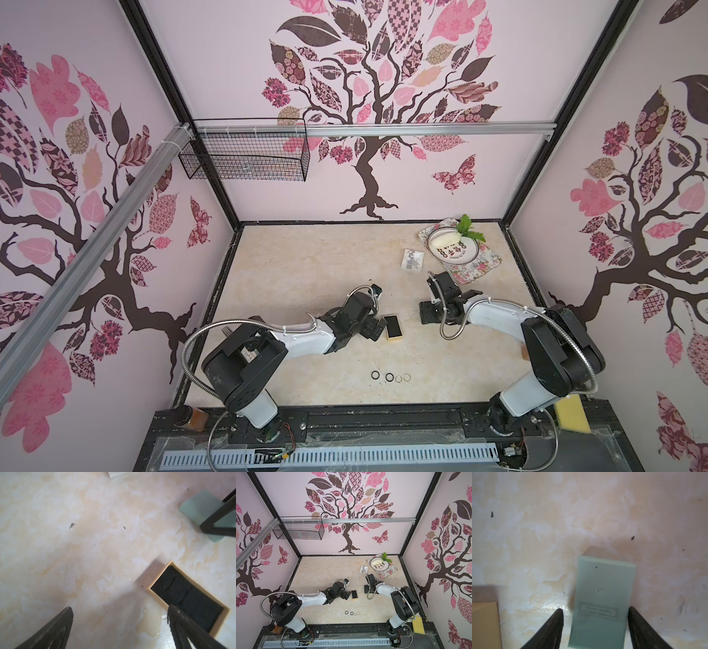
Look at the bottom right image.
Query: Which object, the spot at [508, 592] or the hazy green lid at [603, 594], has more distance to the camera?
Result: The spot at [508, 592] is deeper.
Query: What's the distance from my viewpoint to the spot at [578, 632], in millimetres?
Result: Approximately 93 mm.
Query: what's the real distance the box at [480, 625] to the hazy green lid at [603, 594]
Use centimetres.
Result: Just about 12.6 cm.
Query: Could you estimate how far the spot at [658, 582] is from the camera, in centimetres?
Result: About 9.7 cm from the camera.
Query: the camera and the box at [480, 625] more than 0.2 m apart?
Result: no
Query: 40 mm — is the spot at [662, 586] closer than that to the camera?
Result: no
